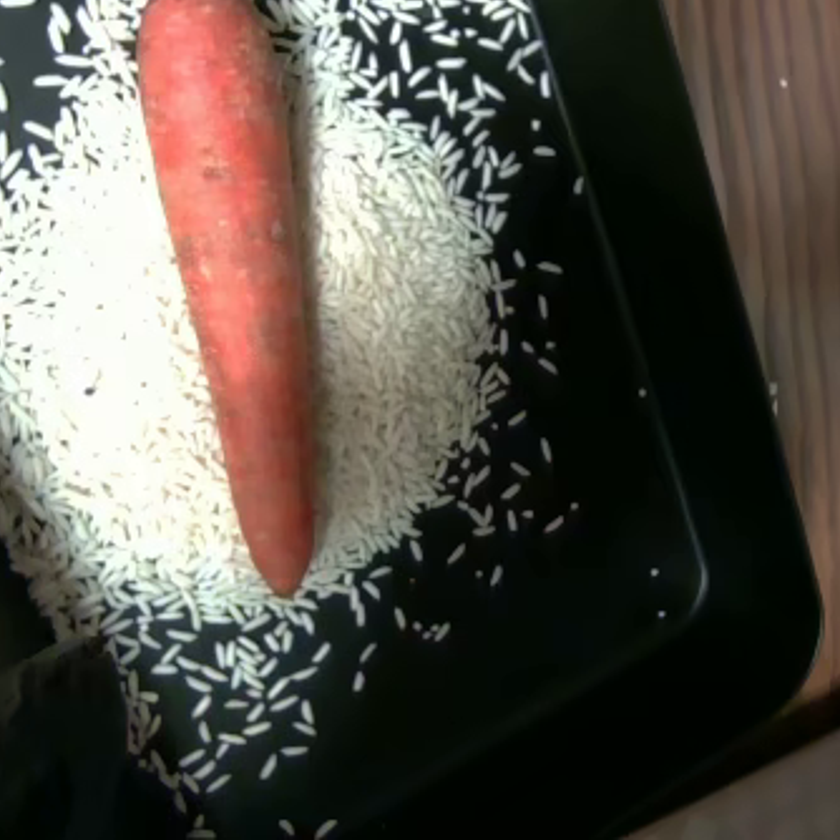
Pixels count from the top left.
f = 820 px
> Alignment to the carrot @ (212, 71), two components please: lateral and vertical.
left 54 mm; up 58 mm
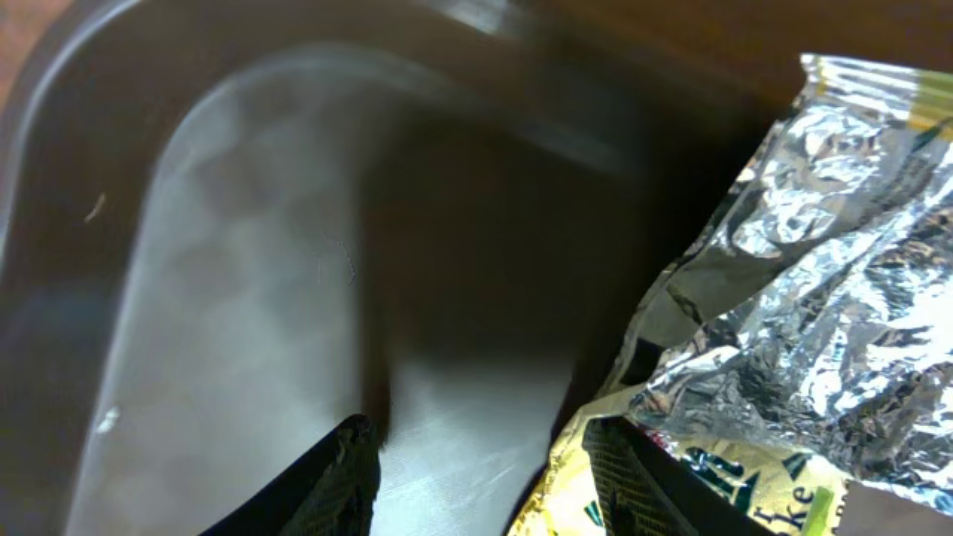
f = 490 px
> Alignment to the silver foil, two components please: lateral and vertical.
right 53 mm; up 32 mm
